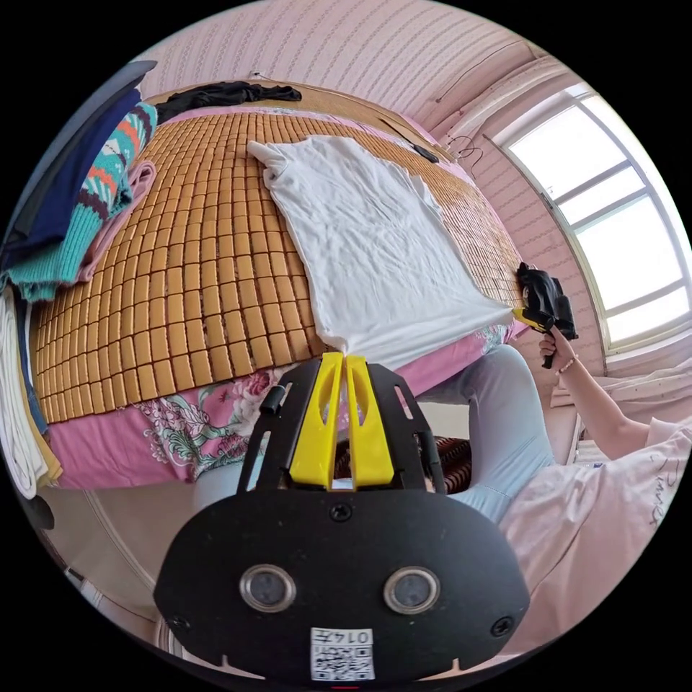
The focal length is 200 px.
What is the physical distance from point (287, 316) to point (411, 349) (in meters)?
0.204

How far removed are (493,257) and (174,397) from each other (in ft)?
3.368

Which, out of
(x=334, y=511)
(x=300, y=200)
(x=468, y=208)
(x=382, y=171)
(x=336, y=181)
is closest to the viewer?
(x=334, y=511)

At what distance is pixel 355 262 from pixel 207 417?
31.3cm

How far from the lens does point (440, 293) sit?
15.99 inches

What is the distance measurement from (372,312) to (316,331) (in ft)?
0.319

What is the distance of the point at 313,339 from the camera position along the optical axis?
0.270m

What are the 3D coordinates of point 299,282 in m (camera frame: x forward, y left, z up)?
(0.280, 0.073, 0.100)

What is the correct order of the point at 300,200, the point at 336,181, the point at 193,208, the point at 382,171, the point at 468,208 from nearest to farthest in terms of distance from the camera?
the point at 193,208, the point at 300,200, the point at 336,181, the point at 382,171, the point at 468,208

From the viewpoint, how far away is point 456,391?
1.889 ft

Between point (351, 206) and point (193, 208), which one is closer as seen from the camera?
point (193, 208)

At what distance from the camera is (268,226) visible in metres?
0.272

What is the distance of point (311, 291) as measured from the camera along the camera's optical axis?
27.8 cm

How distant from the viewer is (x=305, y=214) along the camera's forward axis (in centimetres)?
30.6

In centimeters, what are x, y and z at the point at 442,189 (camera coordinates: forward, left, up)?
(63.3, -39.0, 67.9)

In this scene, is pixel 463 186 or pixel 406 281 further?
pixel 463 186

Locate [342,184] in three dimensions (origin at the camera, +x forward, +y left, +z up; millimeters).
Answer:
(380, 16, 394)

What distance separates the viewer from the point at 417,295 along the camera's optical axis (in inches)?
14.56

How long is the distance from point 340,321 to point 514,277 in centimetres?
95.5

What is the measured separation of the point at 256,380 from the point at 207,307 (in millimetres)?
114

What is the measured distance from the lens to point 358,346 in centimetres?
28.8

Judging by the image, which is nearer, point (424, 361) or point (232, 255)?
point (232, 255)

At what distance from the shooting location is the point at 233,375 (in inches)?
8.52
